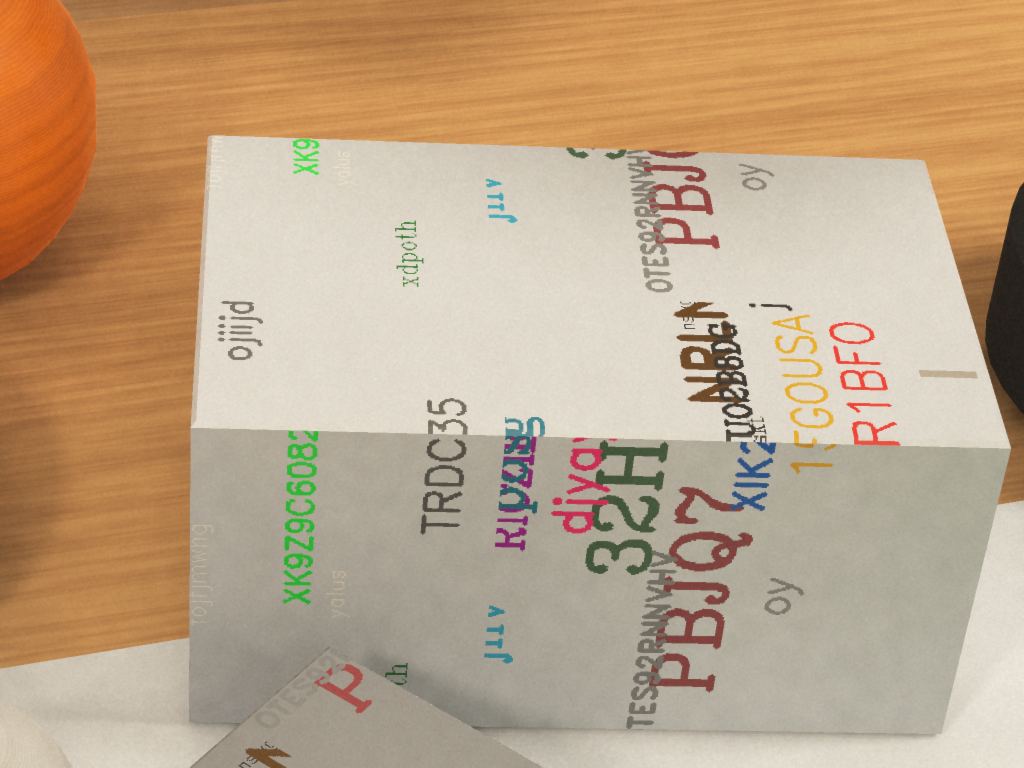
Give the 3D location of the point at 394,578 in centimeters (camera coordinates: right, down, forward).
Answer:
(-1.9, 3.1, 44.0)

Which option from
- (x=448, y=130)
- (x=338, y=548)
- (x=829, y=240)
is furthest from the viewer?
(x=448, y=130)

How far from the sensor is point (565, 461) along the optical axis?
1.401ft

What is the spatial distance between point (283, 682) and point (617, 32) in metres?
0.239

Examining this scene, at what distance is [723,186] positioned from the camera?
1.573 feet

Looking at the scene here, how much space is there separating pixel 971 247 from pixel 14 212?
203 mm

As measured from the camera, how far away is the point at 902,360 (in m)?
0.445

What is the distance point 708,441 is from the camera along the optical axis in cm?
42.6

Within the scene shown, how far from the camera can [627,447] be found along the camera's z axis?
0.426 meters

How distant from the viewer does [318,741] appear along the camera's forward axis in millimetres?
417

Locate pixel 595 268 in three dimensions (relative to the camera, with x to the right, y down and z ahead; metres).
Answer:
(0.014, -0.019, 0.458)

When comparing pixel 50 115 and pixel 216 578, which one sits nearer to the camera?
pixel 216 578

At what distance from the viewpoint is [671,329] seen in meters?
0.446

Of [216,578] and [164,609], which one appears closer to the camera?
[216,578]

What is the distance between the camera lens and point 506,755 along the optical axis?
1.369 feet

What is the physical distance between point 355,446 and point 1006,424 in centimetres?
16.8

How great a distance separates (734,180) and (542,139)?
0.429ft
